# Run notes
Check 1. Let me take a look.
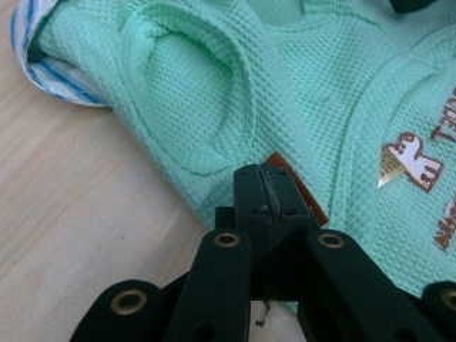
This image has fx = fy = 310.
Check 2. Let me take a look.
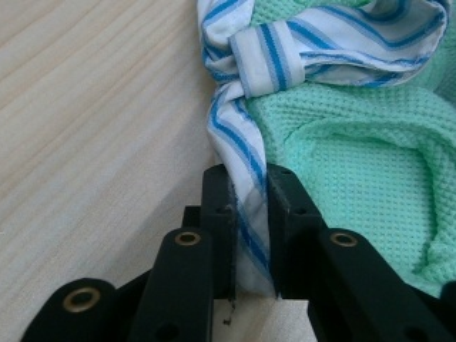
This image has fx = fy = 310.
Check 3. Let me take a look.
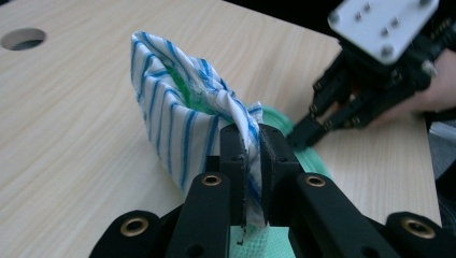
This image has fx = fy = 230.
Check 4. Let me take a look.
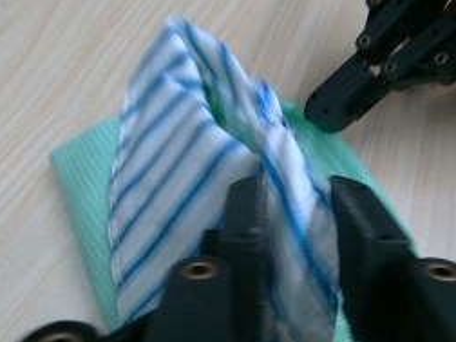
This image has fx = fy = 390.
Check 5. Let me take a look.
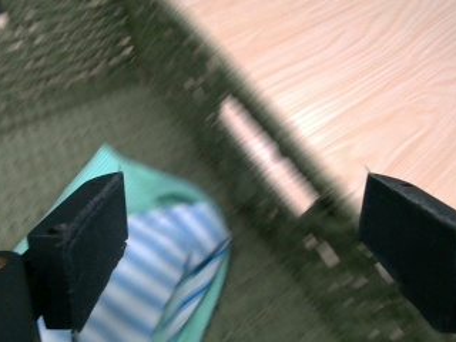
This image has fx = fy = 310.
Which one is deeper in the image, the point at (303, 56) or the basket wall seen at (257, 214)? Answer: The point at (303, 56)
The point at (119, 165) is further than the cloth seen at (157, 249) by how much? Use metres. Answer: 0.038 m
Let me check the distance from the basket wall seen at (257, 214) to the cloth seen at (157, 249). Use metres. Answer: 0.074 m
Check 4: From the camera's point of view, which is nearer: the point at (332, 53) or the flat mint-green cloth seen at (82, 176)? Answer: The flat mint-green cloth seen at (82, 176)
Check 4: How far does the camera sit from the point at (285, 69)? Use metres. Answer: 0.263 m
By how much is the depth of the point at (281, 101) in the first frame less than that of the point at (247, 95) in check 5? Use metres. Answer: 0.043 m
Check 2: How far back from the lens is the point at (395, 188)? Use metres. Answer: 0.122 m
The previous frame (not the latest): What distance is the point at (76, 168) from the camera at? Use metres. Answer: 0.198 m
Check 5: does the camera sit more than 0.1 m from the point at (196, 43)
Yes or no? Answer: Yes
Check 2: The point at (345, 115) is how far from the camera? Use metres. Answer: 0.116 m
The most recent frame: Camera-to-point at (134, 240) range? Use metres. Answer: 0.215 m
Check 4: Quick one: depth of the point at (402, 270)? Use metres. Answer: 0.072 m
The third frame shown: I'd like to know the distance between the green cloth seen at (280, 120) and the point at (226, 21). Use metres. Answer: 0.208 m
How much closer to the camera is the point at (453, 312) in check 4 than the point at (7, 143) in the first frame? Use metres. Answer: 0.068 m
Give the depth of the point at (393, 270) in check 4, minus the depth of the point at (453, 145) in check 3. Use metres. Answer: -1.109 m
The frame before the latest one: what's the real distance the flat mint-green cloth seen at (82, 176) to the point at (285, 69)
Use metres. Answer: 0.145 m
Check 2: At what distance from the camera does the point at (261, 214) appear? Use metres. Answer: 0.088 m
